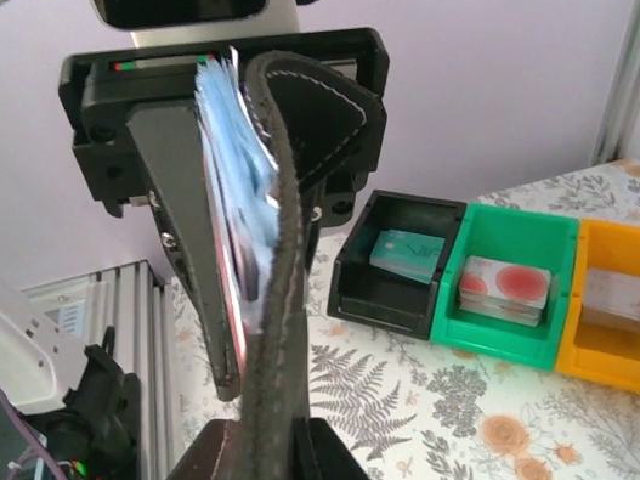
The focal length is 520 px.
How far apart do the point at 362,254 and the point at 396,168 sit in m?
0.17

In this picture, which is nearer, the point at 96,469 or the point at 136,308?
the point at 96,469

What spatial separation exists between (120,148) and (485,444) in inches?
18.65

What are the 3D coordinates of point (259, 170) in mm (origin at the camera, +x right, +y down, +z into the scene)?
(-11, -12, 92)

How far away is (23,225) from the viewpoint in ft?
2.23

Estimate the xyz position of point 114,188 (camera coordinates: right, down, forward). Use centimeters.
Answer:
(-7.2, -1.8, 17.6)

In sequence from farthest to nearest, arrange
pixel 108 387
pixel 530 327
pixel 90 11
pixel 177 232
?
pixel 530 327, pixel 90 11, pixel 108 387, pixel 177 232

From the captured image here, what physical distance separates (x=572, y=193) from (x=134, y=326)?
0.64 m

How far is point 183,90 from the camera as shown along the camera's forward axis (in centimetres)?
14.2

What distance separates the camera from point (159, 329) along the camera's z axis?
0.67 metres

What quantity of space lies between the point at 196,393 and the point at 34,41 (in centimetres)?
43.2

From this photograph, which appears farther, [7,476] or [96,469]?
[7,476]

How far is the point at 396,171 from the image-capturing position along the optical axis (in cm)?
78.2

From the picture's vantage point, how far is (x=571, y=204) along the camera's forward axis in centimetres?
75.8

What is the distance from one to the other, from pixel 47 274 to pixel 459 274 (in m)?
0.58

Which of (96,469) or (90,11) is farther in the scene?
(90,11)

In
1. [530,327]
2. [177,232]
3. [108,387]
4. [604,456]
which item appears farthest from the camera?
[530,327]

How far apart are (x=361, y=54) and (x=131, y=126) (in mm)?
75

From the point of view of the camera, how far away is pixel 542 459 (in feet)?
1.63

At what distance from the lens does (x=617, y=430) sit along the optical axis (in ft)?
1.68

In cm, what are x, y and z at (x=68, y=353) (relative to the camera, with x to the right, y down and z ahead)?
(-21.5, 9.7, 42.2)

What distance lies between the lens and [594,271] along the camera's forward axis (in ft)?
1.99

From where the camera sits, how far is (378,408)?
55.0 centimetres
